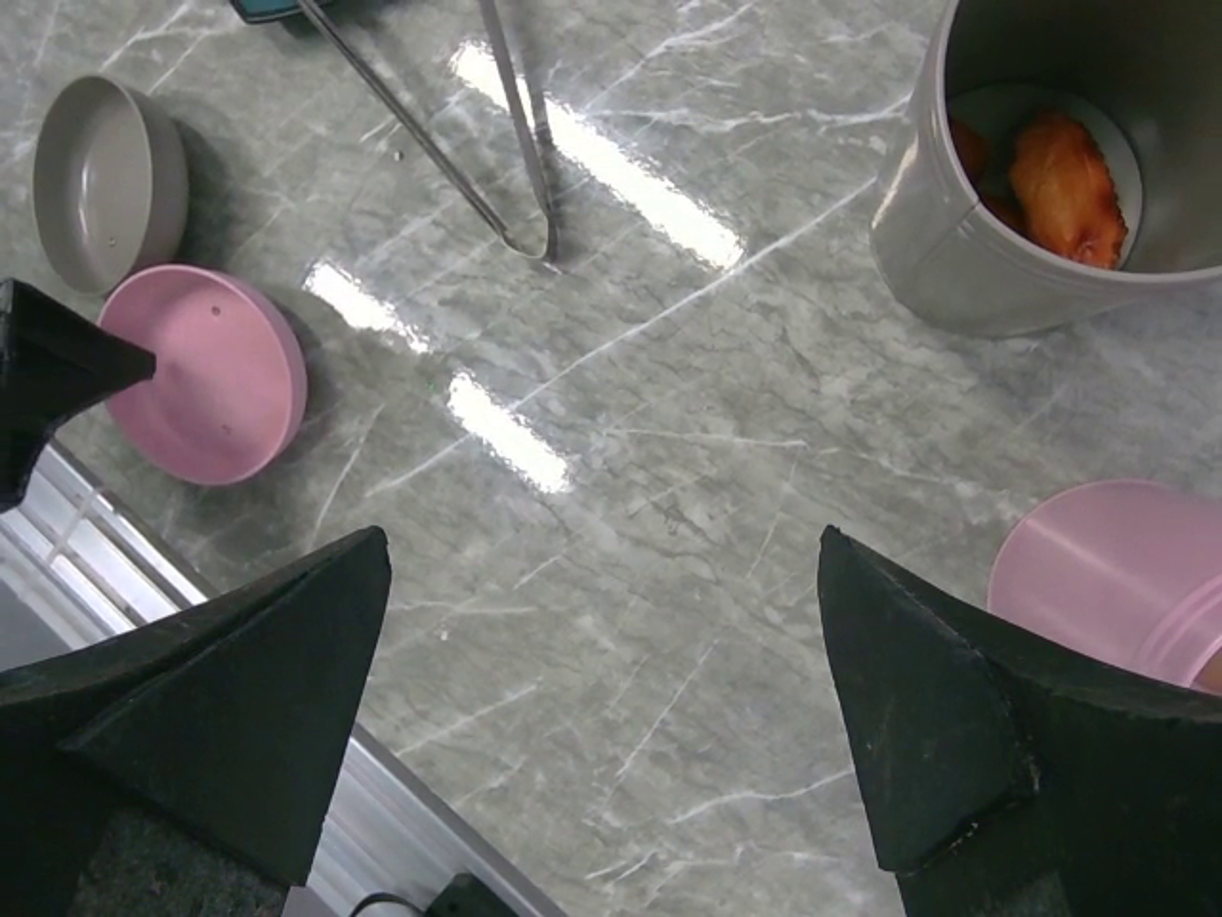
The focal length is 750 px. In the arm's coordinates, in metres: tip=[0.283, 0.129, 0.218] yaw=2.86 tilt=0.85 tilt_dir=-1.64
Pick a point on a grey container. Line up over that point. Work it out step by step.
Grey container: pixel (1138, 62)
Where the gripper would land: (723, 471)
Gap right in the image ≈ 0.148 m
Gap up in the image ≈ 0.148 m
Image right, in the arm's axes = (cos(yaw), sin(yaw)) = (cos(2.86), sin(2.86)) = (-0.961, 0.278)
Image up, in the arm's axes = (-sin(yaw), cos(yaw)) = (-0.278, -0.961)
Move = gap right × image right + gap up × image up = 0.148 × (-0.961, 0.278) + 0.148 × (-0.278, -0.961) = (-0.183, -0.101) m
Target = tip + move = (0.283, 0.129) + (-0.183, -0.101) = (0.100, 0.028) m
Length of the move = √((-0.183)² + (-0.101)²) = 0.209 m
Already lined up (within 0.02 m)? 0.209 ≥ 0.02, so no
